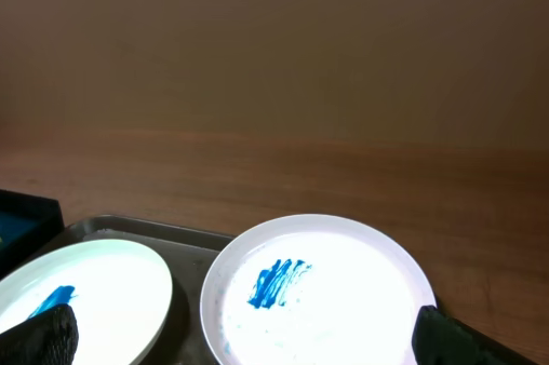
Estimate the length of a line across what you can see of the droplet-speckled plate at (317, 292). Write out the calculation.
True size ≈ 18.5 cm
Opposite edges: (201, 301), (434, 301)
Size in the image = 434 − 201 = 233 px
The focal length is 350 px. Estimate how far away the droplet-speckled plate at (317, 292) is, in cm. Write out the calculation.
Depth = focal length × true size / size in the image = 350 × 18.5 / 233 = 27.8 cm
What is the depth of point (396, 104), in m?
0.548
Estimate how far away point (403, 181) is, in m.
0.478
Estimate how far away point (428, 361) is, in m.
0.087
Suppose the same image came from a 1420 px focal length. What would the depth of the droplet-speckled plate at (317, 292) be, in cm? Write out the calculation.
Depth = focal length × true size / size in the image = 1420 × 18.5 / 233 = 112.7 cm
